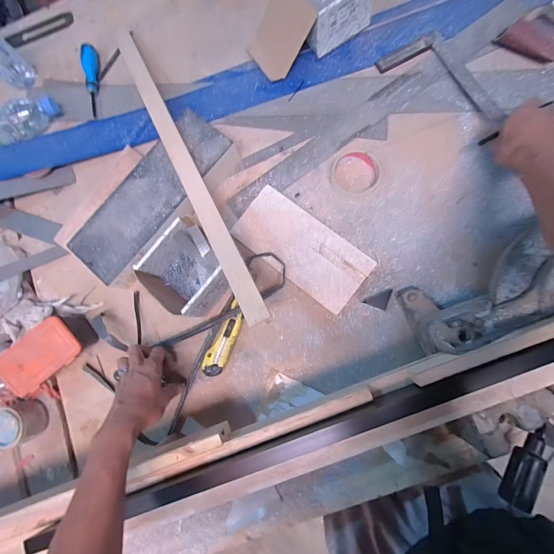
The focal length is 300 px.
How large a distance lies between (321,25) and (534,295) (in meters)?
0.566

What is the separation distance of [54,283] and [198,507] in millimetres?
498

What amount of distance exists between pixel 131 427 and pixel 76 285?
358mm

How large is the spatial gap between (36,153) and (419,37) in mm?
799

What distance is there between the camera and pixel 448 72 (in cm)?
56.5

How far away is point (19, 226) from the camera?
2.063 feet

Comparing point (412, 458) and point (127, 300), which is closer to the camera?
point (412, 458)

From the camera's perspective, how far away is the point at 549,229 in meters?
0.339

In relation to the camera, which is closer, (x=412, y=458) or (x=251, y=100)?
(x=412, y=458)

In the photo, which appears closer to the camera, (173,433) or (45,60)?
(173,433)

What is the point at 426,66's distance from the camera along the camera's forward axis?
572 mm

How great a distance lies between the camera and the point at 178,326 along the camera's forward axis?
568mm

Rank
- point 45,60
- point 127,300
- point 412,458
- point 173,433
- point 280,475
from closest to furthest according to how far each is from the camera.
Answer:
point 280,475 → point 412,458 → point 173,433 → point 127,300 → point 45,60

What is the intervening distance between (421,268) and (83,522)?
0.565 m

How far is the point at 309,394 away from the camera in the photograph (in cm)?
52.6

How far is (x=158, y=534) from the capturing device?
520mm

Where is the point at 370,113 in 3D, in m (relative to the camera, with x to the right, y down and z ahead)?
(0.178, -0.312, 0.575)

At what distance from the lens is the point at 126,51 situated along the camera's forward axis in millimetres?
620

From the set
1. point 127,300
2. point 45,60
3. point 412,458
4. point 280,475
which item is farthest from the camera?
point 45,60

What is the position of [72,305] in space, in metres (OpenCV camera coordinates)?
(-0.398, 0.056, 0.586)

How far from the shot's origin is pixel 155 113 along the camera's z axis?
557mm

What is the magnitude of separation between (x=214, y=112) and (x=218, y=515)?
74.7cm

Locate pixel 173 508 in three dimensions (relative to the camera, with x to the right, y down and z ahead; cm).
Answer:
(-14.8, 33.1, 43.0)
